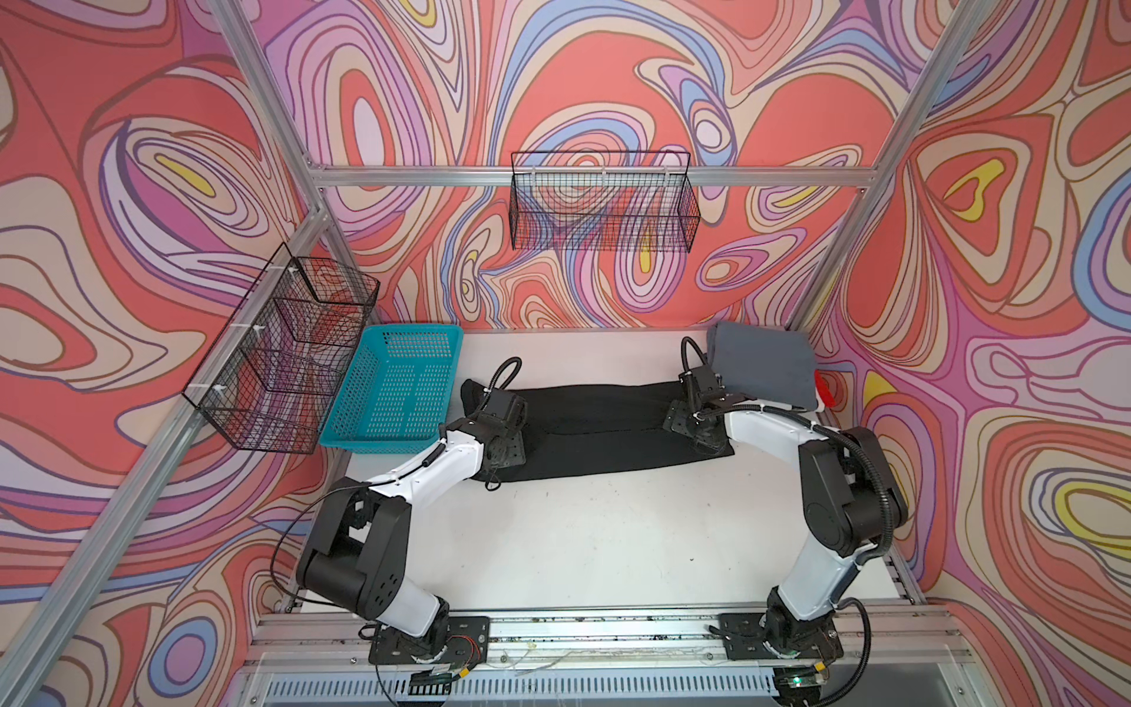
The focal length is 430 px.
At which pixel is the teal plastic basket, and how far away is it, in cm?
(392, 388), 111.2 cm
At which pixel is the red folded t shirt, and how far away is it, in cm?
(827, 396), 106.8 cm
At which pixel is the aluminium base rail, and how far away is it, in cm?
(276, 641), 75.8 cm
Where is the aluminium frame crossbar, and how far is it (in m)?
(319, 175), 0.911 m
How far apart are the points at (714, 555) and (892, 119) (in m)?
0.941
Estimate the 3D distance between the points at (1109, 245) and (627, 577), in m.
0.833
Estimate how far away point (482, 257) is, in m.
1.106
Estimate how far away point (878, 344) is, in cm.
94.0
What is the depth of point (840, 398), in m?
1.074
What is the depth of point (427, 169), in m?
0.933
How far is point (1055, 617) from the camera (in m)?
0.598
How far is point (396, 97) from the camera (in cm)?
83.9
